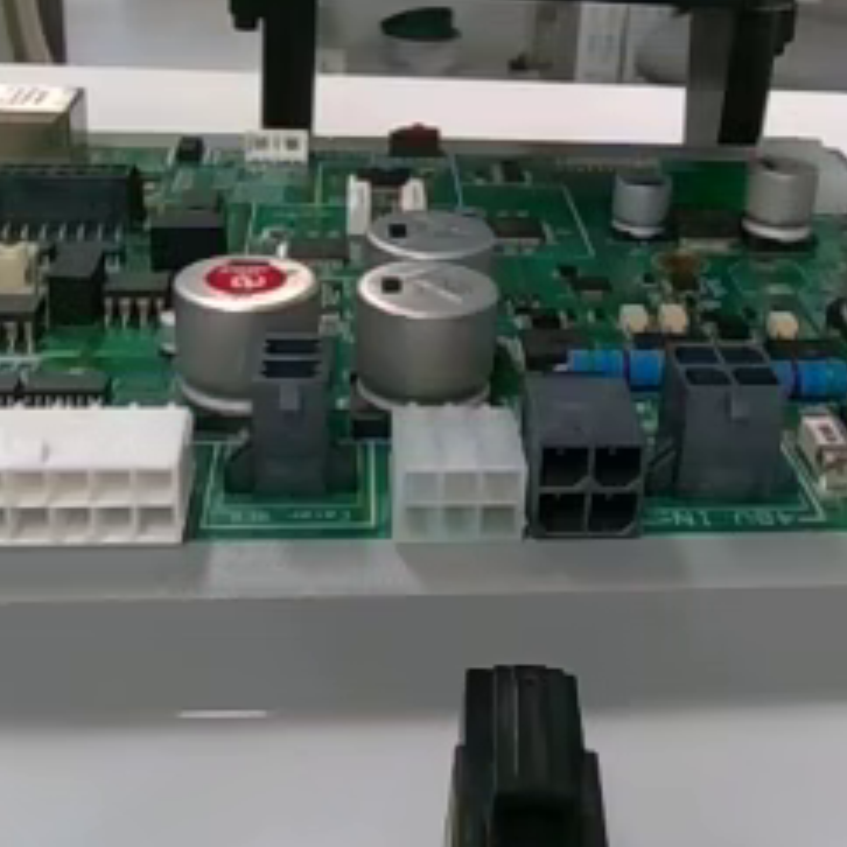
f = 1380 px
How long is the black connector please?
1.9 centimetres
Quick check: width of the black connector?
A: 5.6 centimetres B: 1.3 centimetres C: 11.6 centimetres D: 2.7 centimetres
B
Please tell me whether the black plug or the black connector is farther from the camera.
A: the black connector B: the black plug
A
